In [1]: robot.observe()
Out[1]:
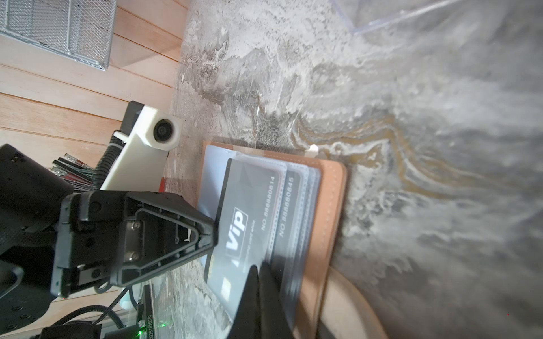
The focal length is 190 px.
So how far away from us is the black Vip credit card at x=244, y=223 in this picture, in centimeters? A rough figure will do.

11 centimeters

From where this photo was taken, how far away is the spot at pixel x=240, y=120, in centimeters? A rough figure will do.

16 centimeters

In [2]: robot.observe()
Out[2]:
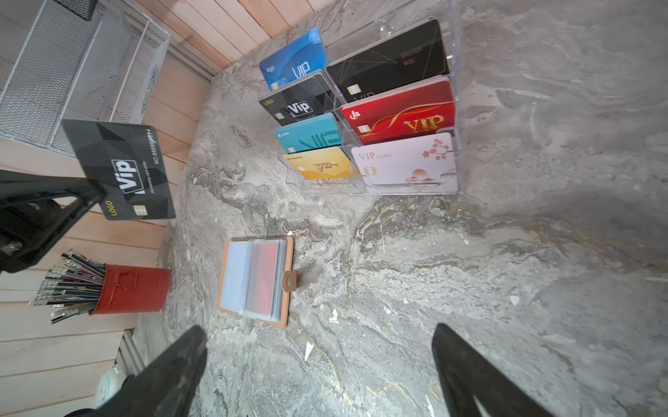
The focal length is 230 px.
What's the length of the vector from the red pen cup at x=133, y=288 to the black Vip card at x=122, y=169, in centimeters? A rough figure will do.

43 centimeters

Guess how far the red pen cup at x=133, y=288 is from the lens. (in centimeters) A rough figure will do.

48 centimeters

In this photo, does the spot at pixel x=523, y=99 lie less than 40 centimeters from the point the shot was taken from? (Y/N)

Y

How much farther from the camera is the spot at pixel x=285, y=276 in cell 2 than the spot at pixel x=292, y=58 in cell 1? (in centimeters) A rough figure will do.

14 centimeters

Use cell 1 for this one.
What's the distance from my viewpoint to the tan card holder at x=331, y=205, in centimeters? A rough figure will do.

8 centimeters

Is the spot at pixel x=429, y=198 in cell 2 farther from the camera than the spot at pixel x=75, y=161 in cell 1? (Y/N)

N

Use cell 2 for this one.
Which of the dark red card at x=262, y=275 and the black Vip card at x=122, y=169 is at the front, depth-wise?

the black Vip card

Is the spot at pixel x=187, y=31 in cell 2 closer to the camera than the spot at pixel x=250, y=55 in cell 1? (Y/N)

N

